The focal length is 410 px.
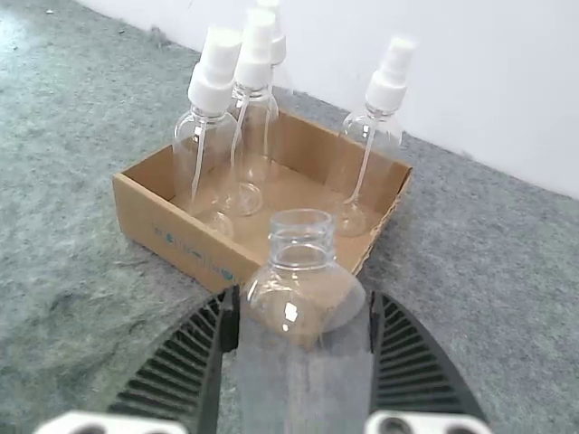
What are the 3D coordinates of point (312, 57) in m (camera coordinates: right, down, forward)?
(0.017, -0.188, 0.478)

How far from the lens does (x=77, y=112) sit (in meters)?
0.38

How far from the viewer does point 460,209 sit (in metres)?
0.36

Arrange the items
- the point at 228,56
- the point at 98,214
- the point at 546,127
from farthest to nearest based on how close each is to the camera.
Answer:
the point at 546,127
the point at 98,214
the point at 228,56

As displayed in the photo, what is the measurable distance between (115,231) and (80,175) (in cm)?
7.0

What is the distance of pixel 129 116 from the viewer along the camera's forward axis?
1.274 ft

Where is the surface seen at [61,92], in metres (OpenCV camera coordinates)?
(-0.228, -0.121, 0.396)

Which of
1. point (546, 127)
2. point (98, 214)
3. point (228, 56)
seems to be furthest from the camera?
point (546, 127)

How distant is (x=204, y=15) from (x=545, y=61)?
1.233 feet

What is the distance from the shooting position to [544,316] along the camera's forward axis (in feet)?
0.94

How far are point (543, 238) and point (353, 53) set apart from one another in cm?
27.0

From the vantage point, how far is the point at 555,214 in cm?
37.6

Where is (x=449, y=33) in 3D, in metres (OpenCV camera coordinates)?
(0.147, -0.179, 0.398)

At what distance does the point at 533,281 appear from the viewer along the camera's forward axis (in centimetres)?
30.9

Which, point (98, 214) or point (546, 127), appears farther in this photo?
point (546, 127)

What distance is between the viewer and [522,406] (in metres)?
0.24

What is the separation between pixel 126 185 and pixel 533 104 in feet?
1.24

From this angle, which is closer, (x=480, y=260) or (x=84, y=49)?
(x=480, y=260)

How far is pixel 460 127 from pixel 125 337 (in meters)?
0.39

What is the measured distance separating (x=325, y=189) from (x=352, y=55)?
19.1 centimetres

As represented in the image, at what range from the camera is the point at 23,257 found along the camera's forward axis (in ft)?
0.85

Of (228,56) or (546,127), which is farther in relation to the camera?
(546,127)

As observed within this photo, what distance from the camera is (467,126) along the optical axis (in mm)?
442
